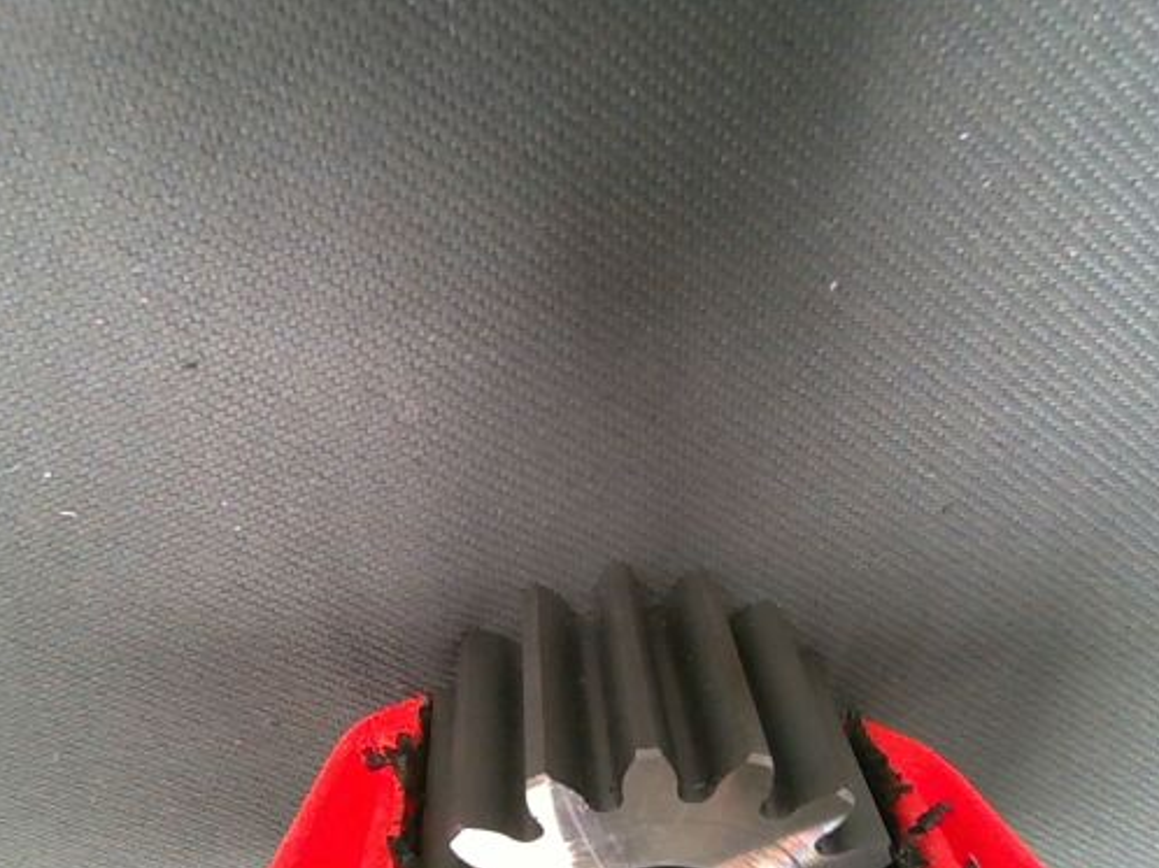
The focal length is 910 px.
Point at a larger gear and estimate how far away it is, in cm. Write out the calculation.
Position in the image: (683, 850)
Opposite edges: (429, 793), (882, 826)
Apparent span = √((882 - 429)² + (826 - 793)²) = 454 px
Physical span ≈ 4.0 cm
Depth = focal length · physical span / apparent span = 910 · 4.0 / 454 = 8.0 cm
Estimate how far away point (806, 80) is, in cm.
6.8
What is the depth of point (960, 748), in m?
0.11
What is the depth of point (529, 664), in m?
0.08
